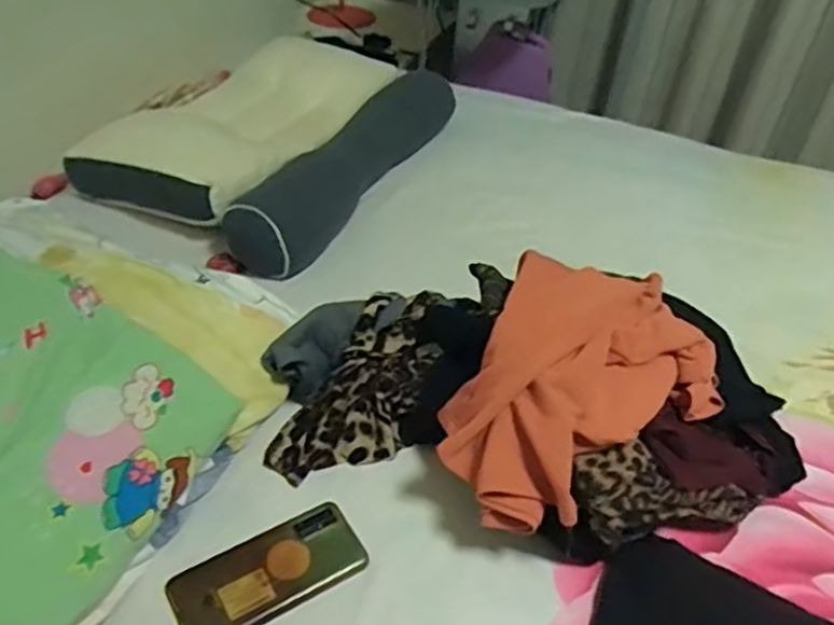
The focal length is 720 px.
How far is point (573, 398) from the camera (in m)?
0.631
